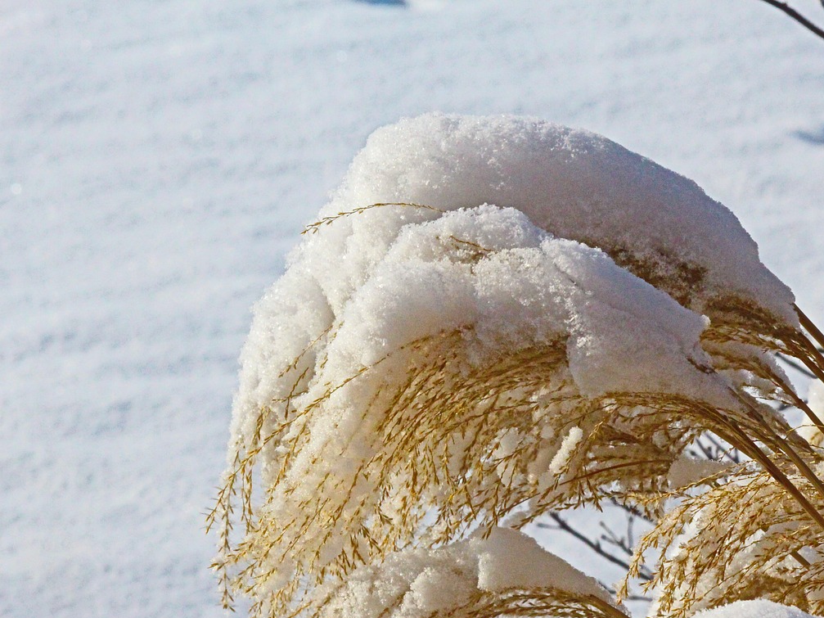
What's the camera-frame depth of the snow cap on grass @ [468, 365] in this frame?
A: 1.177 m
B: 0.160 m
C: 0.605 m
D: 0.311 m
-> C: 0.605 m
